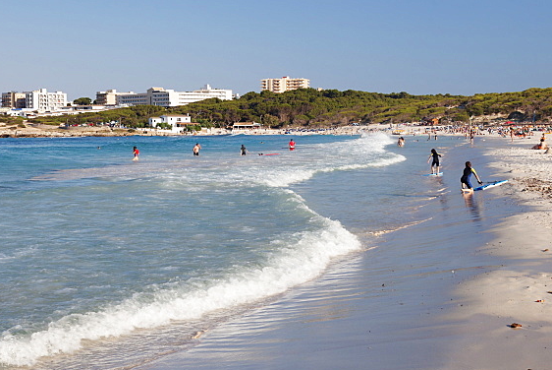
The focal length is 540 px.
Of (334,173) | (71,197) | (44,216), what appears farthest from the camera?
(334,173)

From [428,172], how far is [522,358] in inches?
893

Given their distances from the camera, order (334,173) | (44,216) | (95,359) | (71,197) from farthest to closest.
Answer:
(334,173), (71,197), (44,216), (95,359)

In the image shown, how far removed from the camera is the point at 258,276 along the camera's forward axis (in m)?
8.13

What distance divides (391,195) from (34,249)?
1133 cm

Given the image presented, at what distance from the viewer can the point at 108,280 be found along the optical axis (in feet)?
25.5

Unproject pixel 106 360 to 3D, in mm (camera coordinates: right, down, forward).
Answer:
(-1642, 1703, 5290)

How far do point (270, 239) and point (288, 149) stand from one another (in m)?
46.7

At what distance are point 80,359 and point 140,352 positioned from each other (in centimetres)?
58

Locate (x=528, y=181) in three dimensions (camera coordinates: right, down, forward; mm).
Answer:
(8550, -110, 18051)

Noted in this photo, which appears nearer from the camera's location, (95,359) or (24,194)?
(95,359)

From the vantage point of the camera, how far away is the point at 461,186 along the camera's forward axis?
60.4ft

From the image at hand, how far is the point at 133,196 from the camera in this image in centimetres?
1786

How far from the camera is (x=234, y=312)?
22.2ft

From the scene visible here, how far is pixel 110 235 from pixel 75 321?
17.0 ft

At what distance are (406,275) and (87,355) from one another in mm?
4267

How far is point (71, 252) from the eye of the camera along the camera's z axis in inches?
378

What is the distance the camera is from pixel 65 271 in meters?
8.30

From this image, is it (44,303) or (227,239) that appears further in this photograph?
(227,239)

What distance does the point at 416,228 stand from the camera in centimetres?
1141

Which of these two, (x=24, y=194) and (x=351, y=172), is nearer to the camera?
(x=24, y=194)

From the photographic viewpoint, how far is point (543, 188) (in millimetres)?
15801

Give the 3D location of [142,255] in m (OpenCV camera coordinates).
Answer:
(-2.30, 1.22, 9.43)
